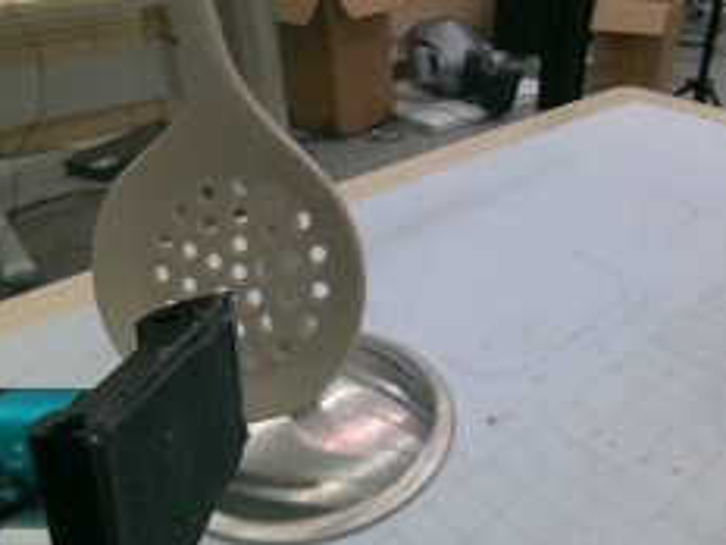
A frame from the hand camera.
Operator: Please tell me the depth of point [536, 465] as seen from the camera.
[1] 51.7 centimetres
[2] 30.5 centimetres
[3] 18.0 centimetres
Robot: [2] 30.5 centimetres
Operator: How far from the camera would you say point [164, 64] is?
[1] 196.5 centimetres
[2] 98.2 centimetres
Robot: [1] 196.5 centimetres
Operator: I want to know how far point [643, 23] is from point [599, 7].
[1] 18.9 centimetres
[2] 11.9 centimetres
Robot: [1] 18.9 centimetres
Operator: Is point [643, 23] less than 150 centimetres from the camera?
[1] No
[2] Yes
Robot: [1] No
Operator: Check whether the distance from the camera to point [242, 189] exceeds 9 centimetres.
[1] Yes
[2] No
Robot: [1] Yes
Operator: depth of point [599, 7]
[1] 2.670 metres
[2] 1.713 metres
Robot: [1] 2.670 metres
